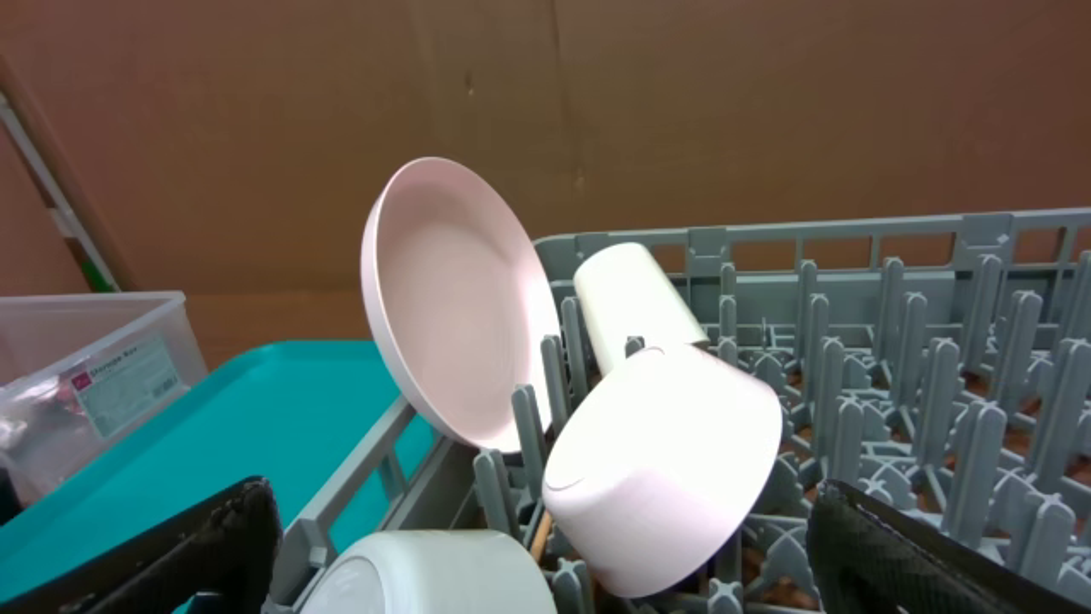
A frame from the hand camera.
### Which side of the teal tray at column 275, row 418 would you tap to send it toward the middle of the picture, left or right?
Left

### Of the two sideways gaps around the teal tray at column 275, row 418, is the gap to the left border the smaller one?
Yes

